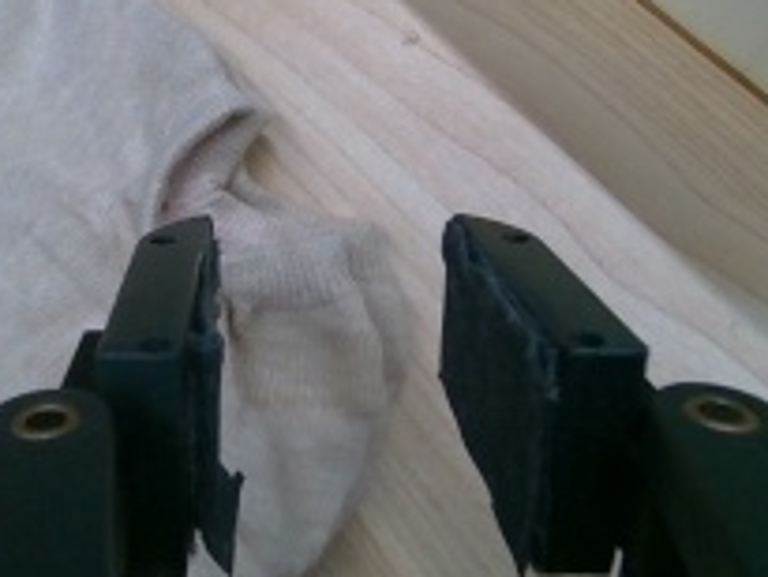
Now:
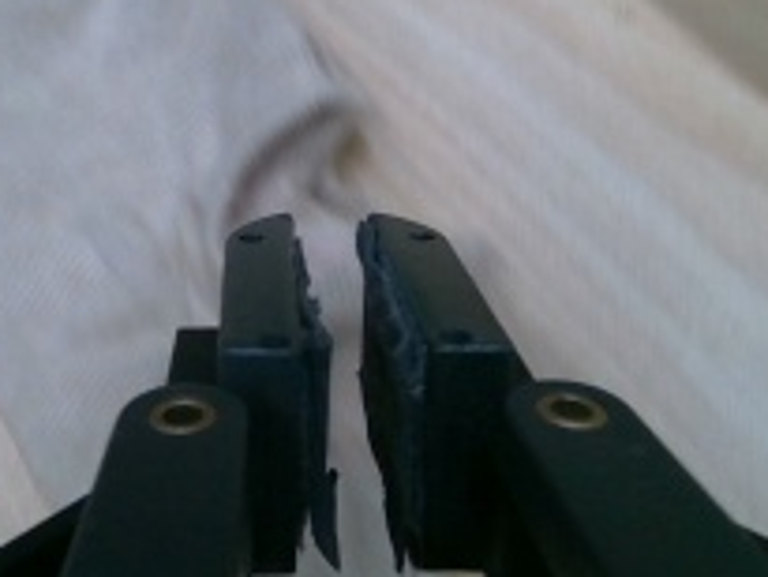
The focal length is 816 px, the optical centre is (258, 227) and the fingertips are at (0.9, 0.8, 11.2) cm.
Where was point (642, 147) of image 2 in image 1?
[419, 150]
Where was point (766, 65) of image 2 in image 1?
[517, 81]
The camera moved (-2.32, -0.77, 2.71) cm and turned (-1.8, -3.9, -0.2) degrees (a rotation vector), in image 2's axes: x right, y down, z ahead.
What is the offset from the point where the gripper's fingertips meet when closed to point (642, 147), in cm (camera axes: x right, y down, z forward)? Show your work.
In image 1: (419, 150)
Lens distortion: small
With the camera's turn undone = (419, 150) rotated by (1.8, 3.9, 0.2) degrees = (479, 123)
Shift in x = 479 - 642 = -163 px
Pixels from centre = 479 - 258 = 221 px
Depth = (focal length * move right - pixels from centre * move ahead) / shift = (816 * (-2.32) - 221 * 2.71) / (-163) = (-1893.12 - 598.91) / (-163) = -2492.03 / (-163) = 15.3 cm
Right of the camera = (x - centre x) * depth / focal length = (642 - 258) * 15.3 / 816 = 7.2 cm
Down from the camera = (y - centre y) * depth / focal length = (147 - 227) * 15.3 / 816 = -1.5 cm
From the fingertips = (right, down, depth) - fingertips = (7.2, -1.5, 15.3) - (0.9, 0.8, 11.2) = (6.3, -2.3, 4.1) cm
Between the fingers? no
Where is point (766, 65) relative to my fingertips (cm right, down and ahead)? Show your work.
In image 1: (517, 81)
Lens distortion: small
With the camera's turn undone = (517, 81) rotated by (1.8, 3.9, 0.2) degrees = (582, 51)
Shift in x = 582 - 766 = -184 px
Pixels from centre = 582 - 258 = 324 px
Depth = (focal length * move right - pixels from centre * move ahead) / shift = (816 * (-2.32) - 324 * 2.71) / (-184) = (-1893.12 - 878.04) / (-184) = -2771.16 / (-184) = 15.1 cm
Right of the camera = (x - centre x) * depth / focal length = (766 - 258) * 15.1 / 816 = 9.4 cm
Down from the camera = (y - centre y) * depth / focal length = (65 - 227) * 15.1 / 816 = -3.0 cm
From the fingertips = (right, down, depth) - fingertips = (9.4, -3.0, 15.1) - (0.9, 0.8, 11.2) = (8.5, -3.8, 3.9) cm
Between the fingers? no
